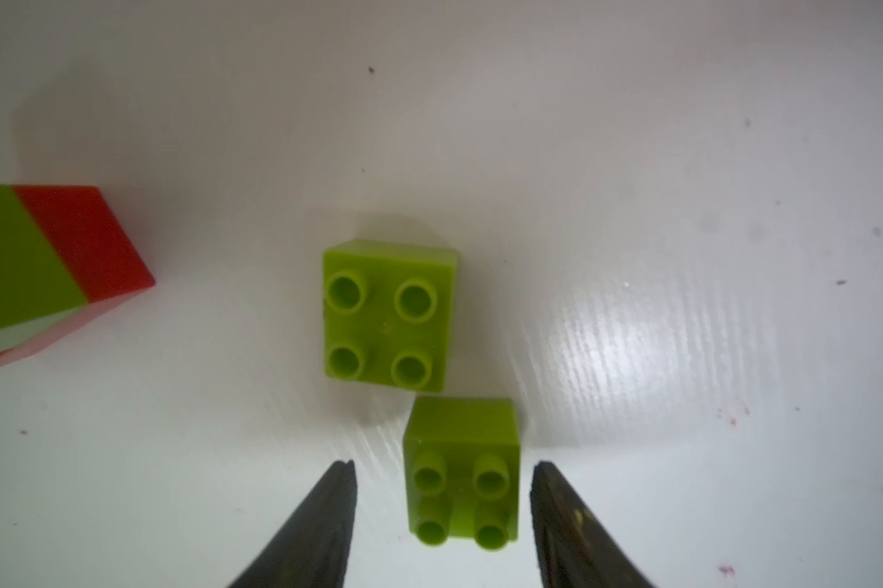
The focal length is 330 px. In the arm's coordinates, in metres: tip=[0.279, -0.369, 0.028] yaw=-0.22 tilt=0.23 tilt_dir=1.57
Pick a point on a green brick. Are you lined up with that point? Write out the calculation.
Green brick: at (387, 284)
Where the gripper would land: (443, 478)
Gap right in the image ~ -0.011 m
Gap up in the image ~ 0.056 m
Image right, in the arm's axes = (cos(yaw), sin(yaw)) = (cos(-0.22), sin(-0.22)) = (0.976, -0.218)
Image up, in the arm's axes = (-sin(yaw), cos(yaw)) = (0.218, 0.976)
Move = gap right * image right + gap up * image up = -0.011 * (0.976, -0.218) + 0.056 * (0.218, 0.976) = (0.001, 0.057) m
Goal = tip + move = (0.279, -0.369) + (0.001, 0.057) = (0.280, -0.312) m
Length of the move = sqrt(0.001**2 + 0.057**2) = 0.057 m
Lined up (within 0.02 m)? 0.057 >= 0.02, so no
